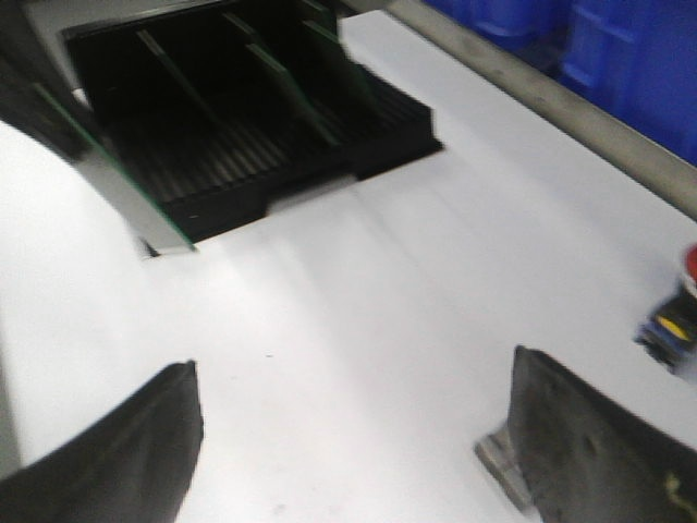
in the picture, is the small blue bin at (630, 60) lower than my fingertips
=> No.
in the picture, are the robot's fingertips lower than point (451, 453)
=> No.
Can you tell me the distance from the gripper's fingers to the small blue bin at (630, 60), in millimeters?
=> The fingertips are 419 millimeters from the small blue bin at (630, 60).
